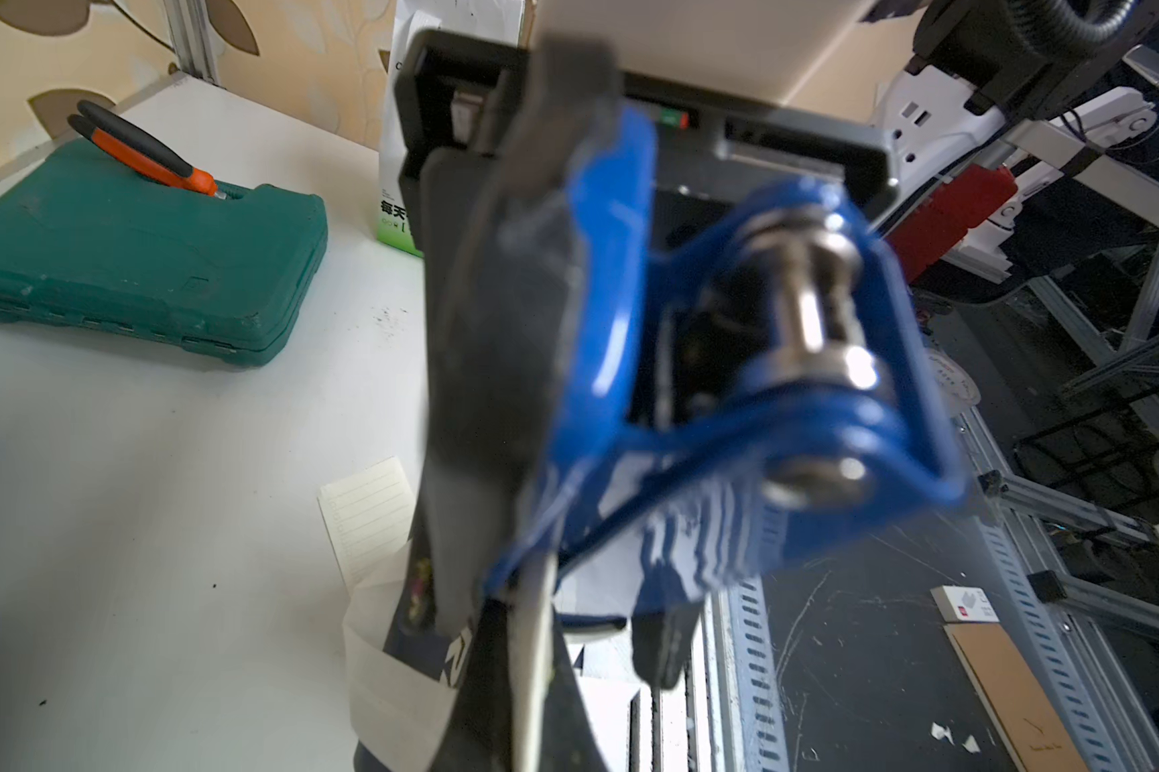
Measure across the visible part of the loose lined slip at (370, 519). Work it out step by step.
True size ≈ 7.0 cm
Edge pixels: (352, 475), (386, 557)
Size in the image = √((386 − 352)² + (557 − 475)²) = 89 px
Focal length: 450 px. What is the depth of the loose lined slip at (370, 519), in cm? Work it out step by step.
Distance = focal length × true size / size in the image = 450 × 7.0 / 89 = 35.4 cm
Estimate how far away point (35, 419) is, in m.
0.339
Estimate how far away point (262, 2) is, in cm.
62.1
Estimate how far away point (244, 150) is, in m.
0.578
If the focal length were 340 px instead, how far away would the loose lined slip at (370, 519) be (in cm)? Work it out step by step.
Distance = focal length × true size / size in the image = 340 × 7.0 / 89 = 26.7 cm
